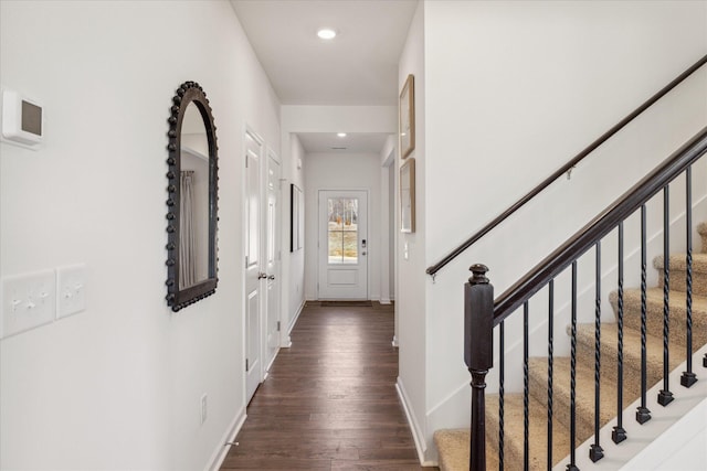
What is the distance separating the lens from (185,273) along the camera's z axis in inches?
75.1

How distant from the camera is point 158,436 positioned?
167 cm

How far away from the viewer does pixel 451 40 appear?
2438 mm

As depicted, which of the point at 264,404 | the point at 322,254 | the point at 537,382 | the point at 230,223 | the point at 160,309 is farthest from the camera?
the point at 322,254

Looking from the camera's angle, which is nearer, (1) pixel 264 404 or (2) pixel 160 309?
(2) pixel 160 309

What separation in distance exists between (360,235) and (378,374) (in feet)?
13.5

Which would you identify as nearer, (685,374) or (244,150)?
(685,374)

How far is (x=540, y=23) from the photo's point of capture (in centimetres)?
247

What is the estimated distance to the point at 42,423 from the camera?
1.02m

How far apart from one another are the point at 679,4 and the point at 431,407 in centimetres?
257

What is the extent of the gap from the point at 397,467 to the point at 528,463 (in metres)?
0.94

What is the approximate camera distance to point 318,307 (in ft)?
23.6

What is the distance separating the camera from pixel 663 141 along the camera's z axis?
2504 millimetres

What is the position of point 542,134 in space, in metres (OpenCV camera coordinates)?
(1.02, -0.54, 2.47)

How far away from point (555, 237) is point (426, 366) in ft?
3.19

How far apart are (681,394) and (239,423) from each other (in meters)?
2.34

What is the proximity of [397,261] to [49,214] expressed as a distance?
3263 mm

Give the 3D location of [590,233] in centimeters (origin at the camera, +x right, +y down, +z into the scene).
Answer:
(69, -1, 135)

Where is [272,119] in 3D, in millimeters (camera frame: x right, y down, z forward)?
(-757, -1081, 4301)

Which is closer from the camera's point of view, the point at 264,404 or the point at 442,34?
the point at 442,34

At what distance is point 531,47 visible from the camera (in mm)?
2473

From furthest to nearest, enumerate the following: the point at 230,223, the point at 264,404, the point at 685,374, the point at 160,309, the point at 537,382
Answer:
the point at 264,404, the point at 230,223, the point at 537,382, the point at 160,309, the point at 685,374

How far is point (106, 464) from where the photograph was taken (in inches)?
51.0
